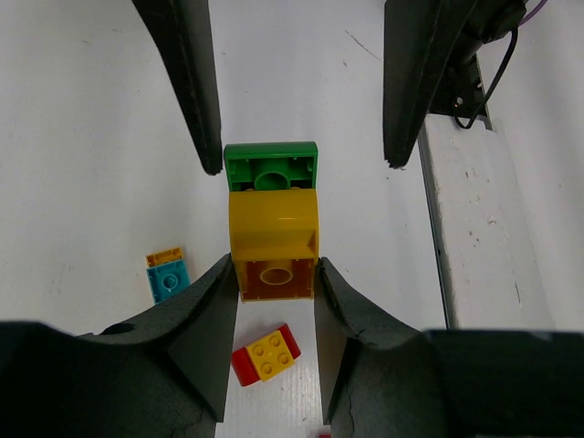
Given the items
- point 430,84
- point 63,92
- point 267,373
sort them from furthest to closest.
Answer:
point 63,92 → point 267,373 → point 430,84

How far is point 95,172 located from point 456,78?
18.39 inches

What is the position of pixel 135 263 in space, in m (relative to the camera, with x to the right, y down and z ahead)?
(-0.146, 0.039, 0.334)

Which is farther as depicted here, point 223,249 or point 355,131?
point 355,131

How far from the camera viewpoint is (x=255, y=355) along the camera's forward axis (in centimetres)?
29.6

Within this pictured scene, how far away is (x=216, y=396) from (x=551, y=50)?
0.729 metres

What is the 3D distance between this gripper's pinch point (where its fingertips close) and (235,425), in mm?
234

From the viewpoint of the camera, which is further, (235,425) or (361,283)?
(361,283)

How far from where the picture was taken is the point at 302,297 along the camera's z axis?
0.153 m

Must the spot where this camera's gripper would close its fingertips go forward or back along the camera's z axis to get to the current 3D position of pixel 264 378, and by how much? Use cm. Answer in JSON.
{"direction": "forward", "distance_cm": 14.5}

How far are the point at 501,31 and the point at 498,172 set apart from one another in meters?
0.170

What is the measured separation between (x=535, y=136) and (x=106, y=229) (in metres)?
0.576

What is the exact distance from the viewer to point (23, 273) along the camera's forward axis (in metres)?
0.310

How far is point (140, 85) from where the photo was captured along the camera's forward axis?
389 millimetres

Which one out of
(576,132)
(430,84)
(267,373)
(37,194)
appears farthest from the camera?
(576,132)

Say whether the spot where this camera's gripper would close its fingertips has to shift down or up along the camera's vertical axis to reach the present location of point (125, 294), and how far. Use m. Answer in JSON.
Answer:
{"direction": "down", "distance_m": 0.049}

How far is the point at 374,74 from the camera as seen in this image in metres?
0.470

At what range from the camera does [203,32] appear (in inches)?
3.96

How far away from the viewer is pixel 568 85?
1.841 ft

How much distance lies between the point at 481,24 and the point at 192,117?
0.440 m

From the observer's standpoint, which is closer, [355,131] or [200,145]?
[200,145]

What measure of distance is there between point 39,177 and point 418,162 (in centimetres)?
41.3

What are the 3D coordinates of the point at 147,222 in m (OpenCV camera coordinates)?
(-0.140, 0.001, 0.348)

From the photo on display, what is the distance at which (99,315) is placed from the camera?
31.4cm

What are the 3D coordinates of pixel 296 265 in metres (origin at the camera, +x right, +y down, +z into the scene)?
(0.002, 0.017, 0.142)

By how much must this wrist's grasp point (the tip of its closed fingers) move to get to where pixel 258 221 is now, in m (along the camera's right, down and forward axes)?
(-0.005, -0.018, -0.026)

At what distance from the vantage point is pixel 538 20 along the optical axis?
589 mm
